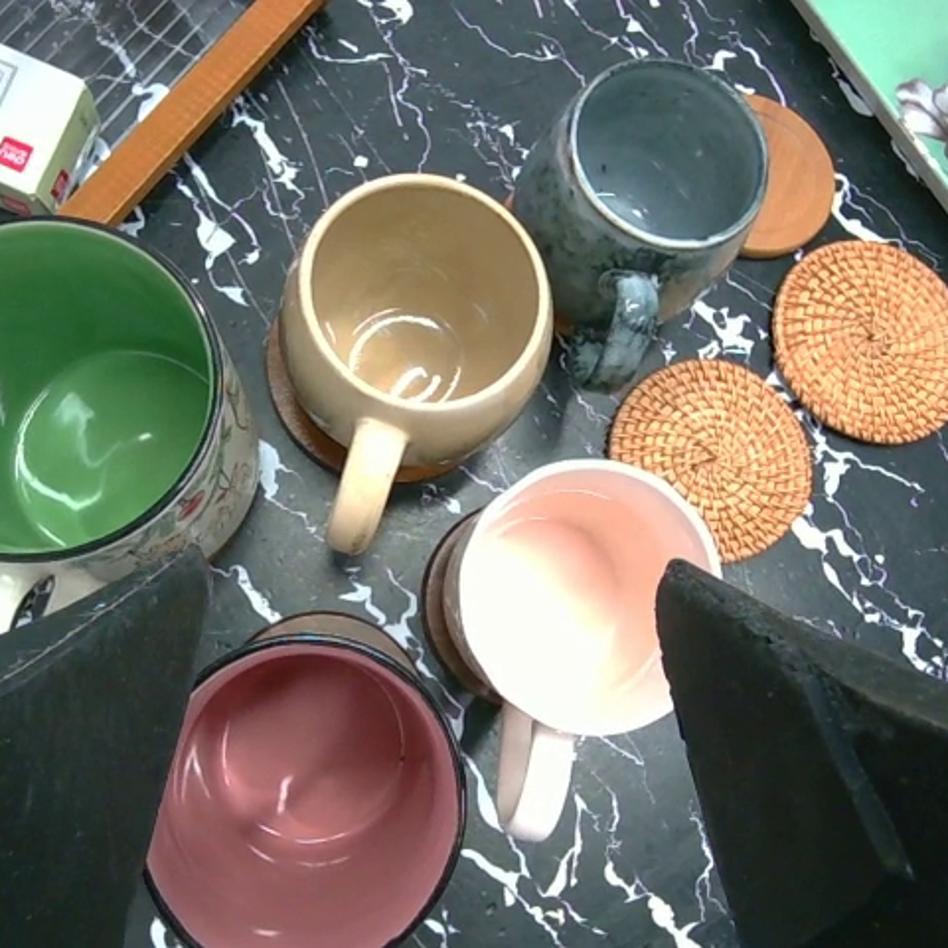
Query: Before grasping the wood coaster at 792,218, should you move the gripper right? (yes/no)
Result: Yes.
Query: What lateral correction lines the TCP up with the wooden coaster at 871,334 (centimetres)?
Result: right 21.6
